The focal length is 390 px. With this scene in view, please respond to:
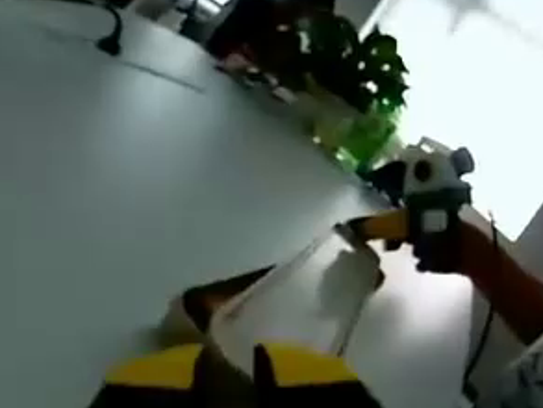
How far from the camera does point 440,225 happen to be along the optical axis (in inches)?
14.49

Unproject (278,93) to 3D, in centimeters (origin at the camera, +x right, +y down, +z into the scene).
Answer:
(3.0, -39.1, 134.5)

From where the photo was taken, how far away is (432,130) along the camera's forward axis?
96.27 inches

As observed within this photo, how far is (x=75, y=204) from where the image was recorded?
0.622 feet

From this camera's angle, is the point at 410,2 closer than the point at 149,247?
No

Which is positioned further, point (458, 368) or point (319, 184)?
point (319, 184)

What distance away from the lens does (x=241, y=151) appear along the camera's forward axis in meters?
0.485

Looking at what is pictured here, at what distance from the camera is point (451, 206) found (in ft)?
1.327

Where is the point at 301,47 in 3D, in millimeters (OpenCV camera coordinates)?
(90, -443, 1041)

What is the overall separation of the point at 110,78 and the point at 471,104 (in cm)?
248.8

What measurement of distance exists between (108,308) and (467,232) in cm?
39.5

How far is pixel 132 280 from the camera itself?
0.174m

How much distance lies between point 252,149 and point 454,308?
0.371 m

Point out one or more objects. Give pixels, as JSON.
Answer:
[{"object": "case", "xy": [297, 306]}]

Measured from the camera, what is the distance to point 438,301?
0.474m

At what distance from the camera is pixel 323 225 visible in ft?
1.428

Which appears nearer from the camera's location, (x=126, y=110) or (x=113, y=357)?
(x=113, y=357)

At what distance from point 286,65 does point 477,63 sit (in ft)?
6.284
